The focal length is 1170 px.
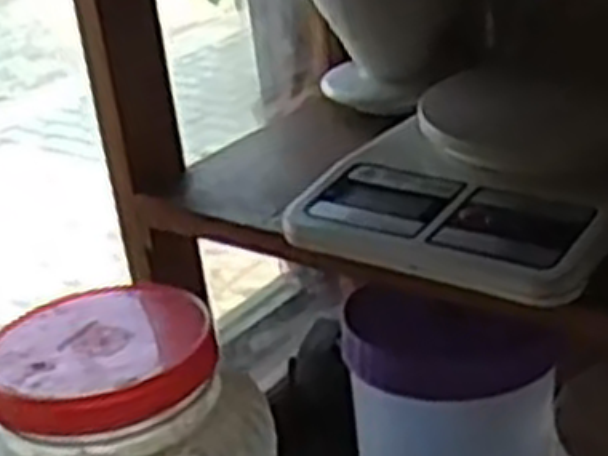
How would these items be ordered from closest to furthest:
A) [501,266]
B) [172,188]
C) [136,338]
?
[501,266] → [136,338] → [172,188]

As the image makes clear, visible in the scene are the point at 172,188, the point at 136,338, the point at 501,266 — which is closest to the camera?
the point at 501,266

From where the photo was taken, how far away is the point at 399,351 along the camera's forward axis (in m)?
0.628

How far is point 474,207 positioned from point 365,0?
209mm

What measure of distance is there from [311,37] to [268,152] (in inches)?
5.29

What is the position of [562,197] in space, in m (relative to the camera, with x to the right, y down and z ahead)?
(0.127, -0.015, 0.565)

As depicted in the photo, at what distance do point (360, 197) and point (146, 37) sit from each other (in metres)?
0.164

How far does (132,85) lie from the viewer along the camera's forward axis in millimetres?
684

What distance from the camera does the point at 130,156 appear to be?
0.692 m

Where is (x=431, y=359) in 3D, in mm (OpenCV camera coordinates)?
(69, 71, 632)

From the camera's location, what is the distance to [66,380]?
1.855ft

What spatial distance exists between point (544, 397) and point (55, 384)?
270 millimetres

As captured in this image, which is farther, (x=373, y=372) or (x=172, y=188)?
(x=172, y=188)

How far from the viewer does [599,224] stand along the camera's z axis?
1.765 feet

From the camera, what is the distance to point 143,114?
2.274ft

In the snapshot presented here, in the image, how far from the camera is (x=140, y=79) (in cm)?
68.7

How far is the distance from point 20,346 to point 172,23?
4.301 ft

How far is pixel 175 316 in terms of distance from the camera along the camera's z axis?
61.7cm

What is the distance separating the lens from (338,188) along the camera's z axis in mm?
618

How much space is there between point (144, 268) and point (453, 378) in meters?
0.201

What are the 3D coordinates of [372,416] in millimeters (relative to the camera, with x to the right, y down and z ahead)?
(40, 110, 680)

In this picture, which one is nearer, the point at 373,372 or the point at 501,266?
the point at 501,266
